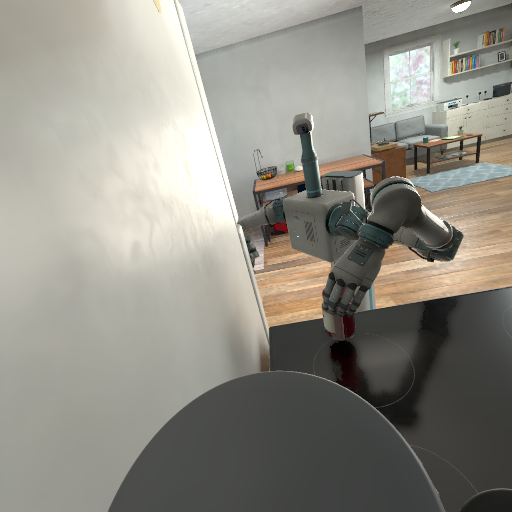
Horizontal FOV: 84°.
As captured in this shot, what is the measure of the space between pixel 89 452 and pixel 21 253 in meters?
0.10

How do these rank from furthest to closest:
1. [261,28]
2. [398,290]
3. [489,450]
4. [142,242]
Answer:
[261,28]
[398,290]
[489,450]
[142,242]

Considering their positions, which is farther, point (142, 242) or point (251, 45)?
point (251, 45)

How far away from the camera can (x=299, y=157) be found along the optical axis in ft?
12.64

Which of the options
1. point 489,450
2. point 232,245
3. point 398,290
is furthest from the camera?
point 398,290

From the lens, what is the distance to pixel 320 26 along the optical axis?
10.655ft

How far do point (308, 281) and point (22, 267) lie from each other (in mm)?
2589

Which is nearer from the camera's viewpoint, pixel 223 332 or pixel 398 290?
pixel 223 332

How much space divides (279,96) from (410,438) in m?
3.86

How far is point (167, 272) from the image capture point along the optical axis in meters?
0.27

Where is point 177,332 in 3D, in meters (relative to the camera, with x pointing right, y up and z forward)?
(-0.074, -0.072, 0.268)

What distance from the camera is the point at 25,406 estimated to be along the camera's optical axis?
11.7cm

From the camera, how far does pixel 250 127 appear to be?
3.71 meters

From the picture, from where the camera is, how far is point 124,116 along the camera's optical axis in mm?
249

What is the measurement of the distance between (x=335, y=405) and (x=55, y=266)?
0.15 meters

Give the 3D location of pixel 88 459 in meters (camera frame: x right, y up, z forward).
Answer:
(-0.084, -0.101, 0.142)

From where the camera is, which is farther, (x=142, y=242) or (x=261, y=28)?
(x=261, y=28)

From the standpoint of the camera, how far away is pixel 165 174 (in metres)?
0.32

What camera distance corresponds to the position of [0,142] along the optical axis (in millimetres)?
129

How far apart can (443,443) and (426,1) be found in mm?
5167

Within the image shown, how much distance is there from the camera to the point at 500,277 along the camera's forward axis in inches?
81.95

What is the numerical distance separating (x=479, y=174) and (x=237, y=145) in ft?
11.66

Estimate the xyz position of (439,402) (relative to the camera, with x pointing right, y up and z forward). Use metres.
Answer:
(0.306, -0.244, 0.474)
